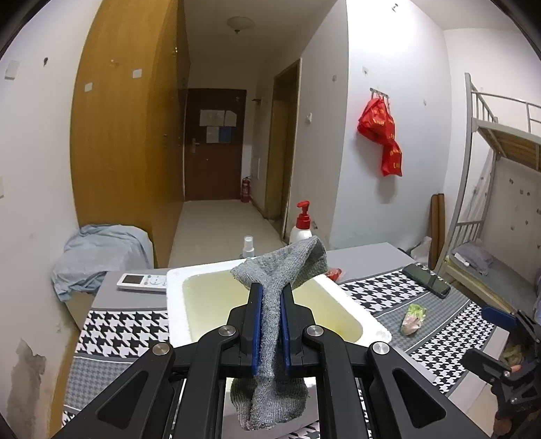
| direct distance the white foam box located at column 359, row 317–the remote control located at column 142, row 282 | 0.43 metres |
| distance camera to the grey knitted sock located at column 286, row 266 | 0.12 metres |
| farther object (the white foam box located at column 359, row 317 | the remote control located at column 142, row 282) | the remote control |
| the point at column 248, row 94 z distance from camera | 3.39 metres |
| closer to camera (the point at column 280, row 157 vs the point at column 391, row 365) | the point at column 391, row 365 |
